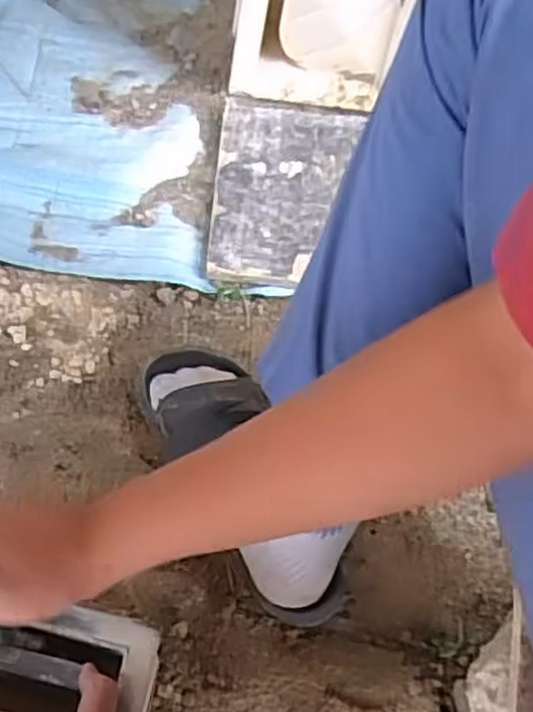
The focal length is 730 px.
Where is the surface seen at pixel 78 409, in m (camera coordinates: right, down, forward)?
(-0.190, 0.054, 0.711)

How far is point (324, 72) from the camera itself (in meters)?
0.961

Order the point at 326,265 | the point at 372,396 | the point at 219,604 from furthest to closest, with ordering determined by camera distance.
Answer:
the point at 219,604 > the point at 326,265 > the point at 372,396

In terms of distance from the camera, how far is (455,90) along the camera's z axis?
1.620ft

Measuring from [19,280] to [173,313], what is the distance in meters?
0.172

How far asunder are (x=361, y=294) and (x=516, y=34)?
0.167m

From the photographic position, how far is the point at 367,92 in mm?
977

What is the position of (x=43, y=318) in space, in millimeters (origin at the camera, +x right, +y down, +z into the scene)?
(-240, -39, 763)

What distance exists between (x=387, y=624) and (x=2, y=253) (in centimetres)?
55.4

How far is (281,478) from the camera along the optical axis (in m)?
0.391

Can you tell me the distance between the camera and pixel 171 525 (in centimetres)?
38.8

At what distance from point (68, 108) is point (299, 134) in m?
0.282

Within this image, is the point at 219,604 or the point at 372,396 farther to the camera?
the point at 219,604

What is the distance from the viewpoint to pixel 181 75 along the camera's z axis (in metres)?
0.969

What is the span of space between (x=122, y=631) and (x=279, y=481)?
186mm

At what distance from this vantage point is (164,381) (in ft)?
2.280

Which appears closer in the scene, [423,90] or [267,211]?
[423,90]

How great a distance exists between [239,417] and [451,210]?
25.0 cm

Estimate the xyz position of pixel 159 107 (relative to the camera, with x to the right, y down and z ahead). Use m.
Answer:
(-0.139, -0.301, 0.938)

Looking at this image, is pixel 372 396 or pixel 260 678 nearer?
pixel 372 396

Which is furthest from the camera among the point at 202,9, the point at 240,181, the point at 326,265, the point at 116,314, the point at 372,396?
the point at 202,9

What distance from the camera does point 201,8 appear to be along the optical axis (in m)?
1.056

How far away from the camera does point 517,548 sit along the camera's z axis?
478mm
